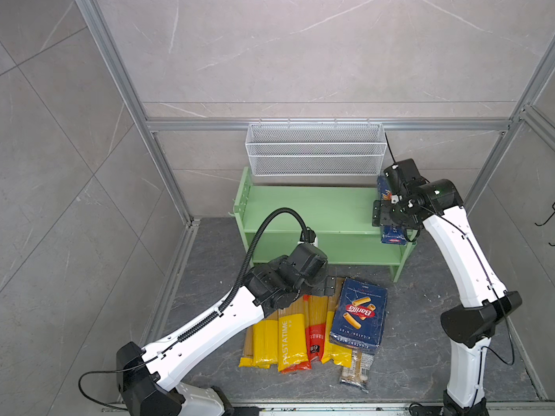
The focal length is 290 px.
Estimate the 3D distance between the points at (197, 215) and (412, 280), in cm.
92.1
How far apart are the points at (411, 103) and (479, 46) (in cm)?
21.1
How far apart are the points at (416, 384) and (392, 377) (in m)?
0.071
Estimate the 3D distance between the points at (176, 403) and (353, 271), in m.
0.734
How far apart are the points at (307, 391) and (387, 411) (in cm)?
22.5
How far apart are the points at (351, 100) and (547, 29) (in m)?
0.529
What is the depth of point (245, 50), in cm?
77.9
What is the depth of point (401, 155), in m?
1.042
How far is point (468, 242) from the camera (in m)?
0.513
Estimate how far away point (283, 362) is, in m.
0.802
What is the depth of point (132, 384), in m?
0.442
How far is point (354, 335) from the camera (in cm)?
81.3
